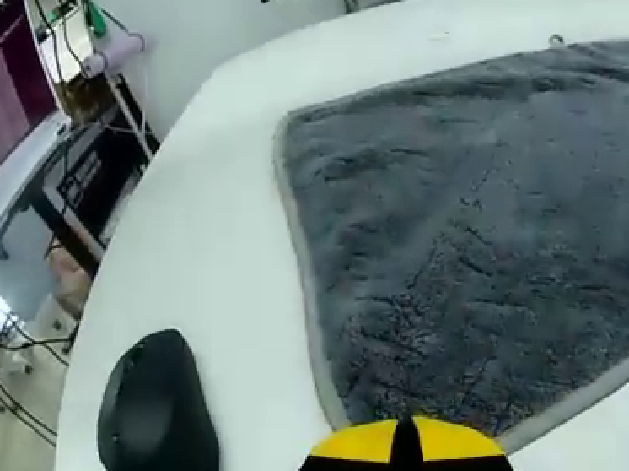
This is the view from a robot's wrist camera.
The range from the camera to the point at column 479, row 429 is 10.1 cm.
From the viewpoint of this photo, the point at column 306, row 149 is 28.5 cm away.
The camera is separated from the point at column 164, row 157 by 46.9 cm.
The Euclidean distance from the point at column 319, row 260 to the point at column 479, row 429 measures 11.7 cm.
The straight-line distance between the point at column 152, row 92 and the point at column 145, row 16 is 59.0 cm.
The point at column 334, row 70 and the point at column 319, row 260 differ in depth, and the closer of them is the point at column 319, row 260.
